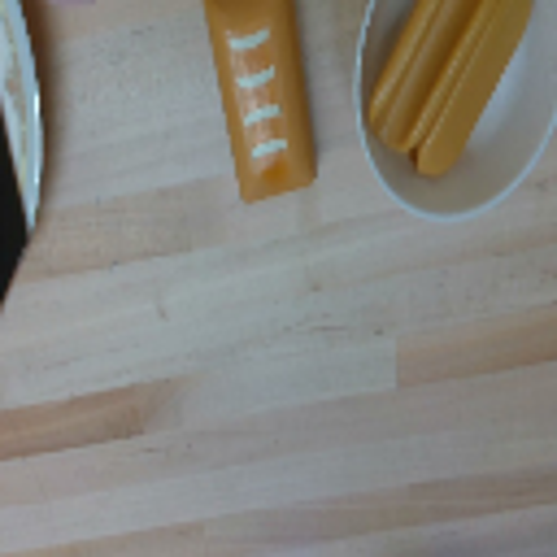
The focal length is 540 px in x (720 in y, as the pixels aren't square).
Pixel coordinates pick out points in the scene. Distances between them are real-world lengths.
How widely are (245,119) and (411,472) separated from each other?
9.17 inches

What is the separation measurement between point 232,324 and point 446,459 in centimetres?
17.5

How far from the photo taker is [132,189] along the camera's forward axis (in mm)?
328

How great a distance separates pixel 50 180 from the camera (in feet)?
1.07

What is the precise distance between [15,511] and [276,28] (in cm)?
32.8

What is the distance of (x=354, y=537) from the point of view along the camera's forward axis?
0.42m

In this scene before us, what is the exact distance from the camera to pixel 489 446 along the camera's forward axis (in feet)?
1.28

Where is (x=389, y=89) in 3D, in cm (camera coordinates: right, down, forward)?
(6.1, -7.7, 29.7)

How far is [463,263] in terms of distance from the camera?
1.147ft

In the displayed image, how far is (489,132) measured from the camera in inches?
12.60

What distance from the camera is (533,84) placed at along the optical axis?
307 millimetres

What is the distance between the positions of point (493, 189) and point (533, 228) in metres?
0.06

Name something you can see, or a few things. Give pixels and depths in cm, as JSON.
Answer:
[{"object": "yellow bar", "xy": [263, 93], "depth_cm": 29.1}, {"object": "white bowl", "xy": [506, 137], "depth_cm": 31.4}]

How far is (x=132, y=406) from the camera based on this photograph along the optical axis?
1.243 feet

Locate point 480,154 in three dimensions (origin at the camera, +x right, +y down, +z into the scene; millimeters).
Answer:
(119, -54, 319)
